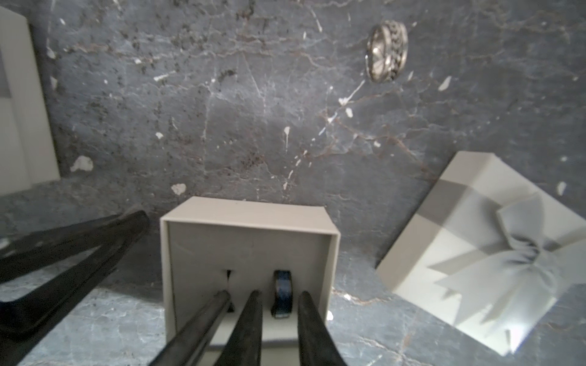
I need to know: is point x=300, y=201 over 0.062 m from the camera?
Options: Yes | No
Yes
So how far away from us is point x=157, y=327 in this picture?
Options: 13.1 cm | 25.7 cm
13.1 cm
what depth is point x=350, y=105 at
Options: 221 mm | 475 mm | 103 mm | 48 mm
103 mm
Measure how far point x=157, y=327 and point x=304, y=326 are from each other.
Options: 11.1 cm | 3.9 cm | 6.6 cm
11.1 cm
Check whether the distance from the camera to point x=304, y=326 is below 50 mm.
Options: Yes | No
No
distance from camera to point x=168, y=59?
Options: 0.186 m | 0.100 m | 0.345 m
0.100 m
